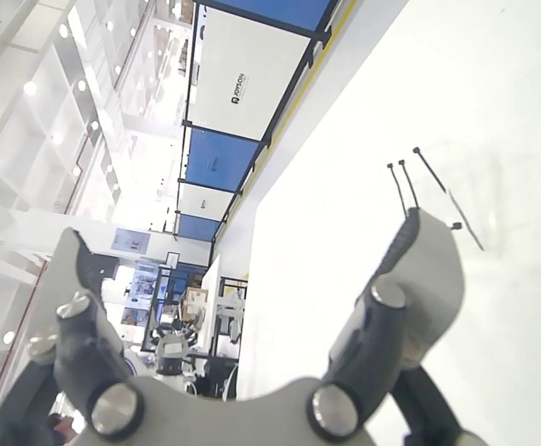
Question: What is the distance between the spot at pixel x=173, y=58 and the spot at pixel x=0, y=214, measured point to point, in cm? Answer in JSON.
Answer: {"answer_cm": 505.6}

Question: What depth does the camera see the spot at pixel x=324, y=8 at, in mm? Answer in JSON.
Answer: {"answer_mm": 2199}

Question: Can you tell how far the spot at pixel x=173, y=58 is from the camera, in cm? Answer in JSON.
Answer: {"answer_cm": 639.9}

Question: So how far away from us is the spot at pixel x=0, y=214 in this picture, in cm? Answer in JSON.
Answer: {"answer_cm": 493.4}

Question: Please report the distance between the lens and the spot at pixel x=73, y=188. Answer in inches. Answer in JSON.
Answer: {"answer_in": 256.0}

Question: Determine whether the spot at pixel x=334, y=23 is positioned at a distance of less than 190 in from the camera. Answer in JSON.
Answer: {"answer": true}

